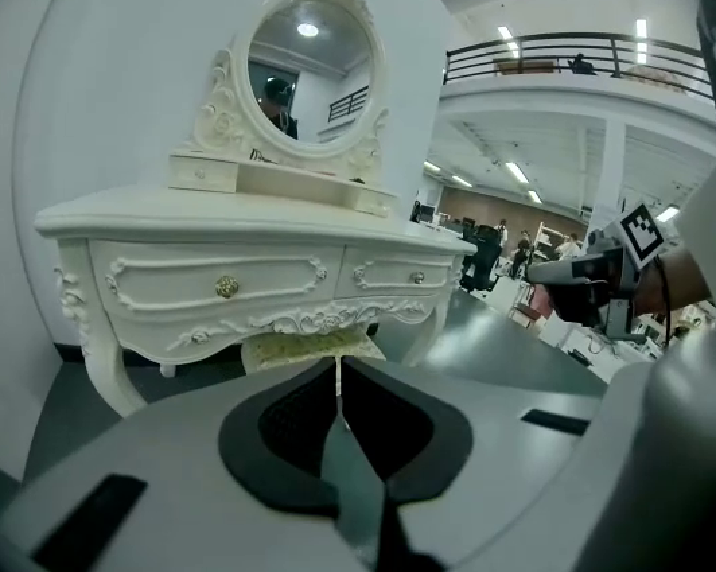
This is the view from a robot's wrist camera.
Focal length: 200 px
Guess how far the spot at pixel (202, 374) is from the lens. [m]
about 0.716 metres

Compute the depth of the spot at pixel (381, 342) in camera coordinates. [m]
about 1.232 metres

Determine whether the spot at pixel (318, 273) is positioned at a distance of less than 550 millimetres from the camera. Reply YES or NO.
YES

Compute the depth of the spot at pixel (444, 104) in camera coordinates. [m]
about 2.238 metres

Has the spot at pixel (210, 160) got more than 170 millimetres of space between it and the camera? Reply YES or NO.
YES

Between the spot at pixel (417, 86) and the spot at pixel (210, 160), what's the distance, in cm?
about 91.4 centimetres

